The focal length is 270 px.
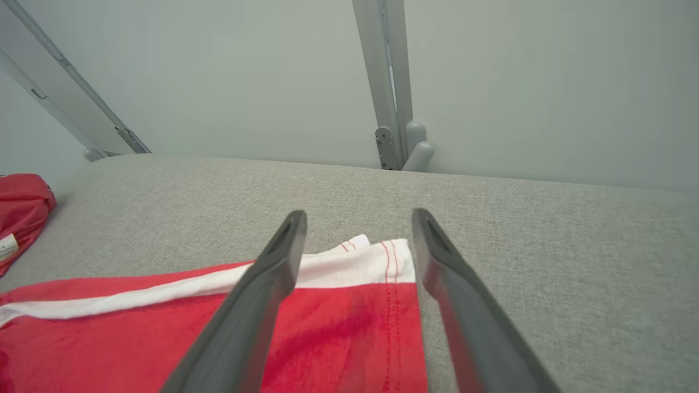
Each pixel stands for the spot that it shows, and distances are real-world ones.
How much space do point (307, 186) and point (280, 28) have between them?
0.354m

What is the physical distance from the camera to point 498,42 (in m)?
0.373

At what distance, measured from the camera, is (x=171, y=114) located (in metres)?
0.794

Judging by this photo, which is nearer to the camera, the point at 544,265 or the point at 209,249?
the point at 544,265

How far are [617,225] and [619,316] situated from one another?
0.070 meters

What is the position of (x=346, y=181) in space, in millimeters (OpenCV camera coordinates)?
(-3, -13, 272)

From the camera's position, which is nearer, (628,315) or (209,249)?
(628,315)

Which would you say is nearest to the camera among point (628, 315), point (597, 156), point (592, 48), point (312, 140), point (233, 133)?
point (628, 315)

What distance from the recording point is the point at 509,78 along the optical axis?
402mm

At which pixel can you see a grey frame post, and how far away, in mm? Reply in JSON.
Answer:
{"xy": [387, 82], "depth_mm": 478}

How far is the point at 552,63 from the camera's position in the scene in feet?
1.200

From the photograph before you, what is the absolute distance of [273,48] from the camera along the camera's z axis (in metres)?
0.503

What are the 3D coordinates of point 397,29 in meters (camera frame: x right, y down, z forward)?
(0.075, -0.256, 0.413)

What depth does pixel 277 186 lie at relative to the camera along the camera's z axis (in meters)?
0.285

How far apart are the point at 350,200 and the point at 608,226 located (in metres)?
0.188

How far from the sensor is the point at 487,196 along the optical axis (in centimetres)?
22.0

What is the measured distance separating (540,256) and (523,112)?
0.351 m

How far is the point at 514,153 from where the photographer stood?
48.9 cm
